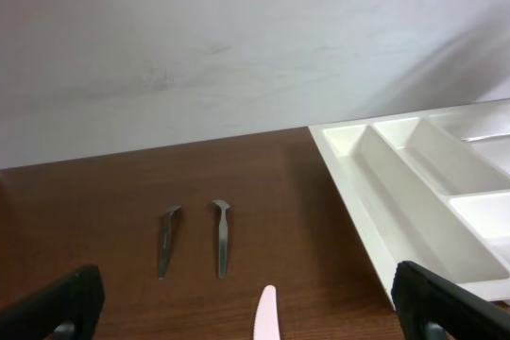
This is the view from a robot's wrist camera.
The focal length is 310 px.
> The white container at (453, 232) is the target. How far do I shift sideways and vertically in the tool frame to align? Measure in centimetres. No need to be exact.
19 cm to the right and 10 cm down
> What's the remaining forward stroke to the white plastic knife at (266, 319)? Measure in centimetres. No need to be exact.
~11 cm
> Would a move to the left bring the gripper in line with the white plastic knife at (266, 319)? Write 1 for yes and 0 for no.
0
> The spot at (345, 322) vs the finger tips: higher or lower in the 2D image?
lower
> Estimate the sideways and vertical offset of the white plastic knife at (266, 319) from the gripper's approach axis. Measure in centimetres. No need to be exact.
1 cm to the right and 16 cm down
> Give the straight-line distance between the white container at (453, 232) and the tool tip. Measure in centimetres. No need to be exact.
~27 cm
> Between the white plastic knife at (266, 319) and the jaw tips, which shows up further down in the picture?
the white plastic knife at (266, 319)
